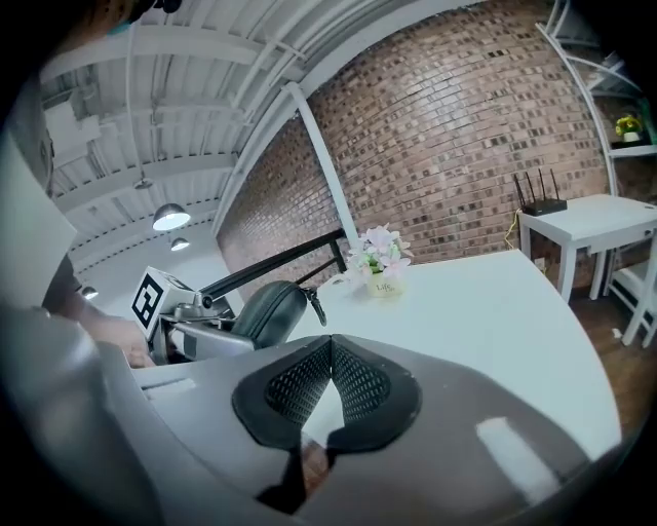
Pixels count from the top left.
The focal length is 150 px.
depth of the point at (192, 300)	16 centimeters
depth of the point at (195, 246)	400 centimeters
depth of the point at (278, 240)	220 centimeters
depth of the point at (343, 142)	112 centimeters
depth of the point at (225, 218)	345 centimeters
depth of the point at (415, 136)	80 centimeters
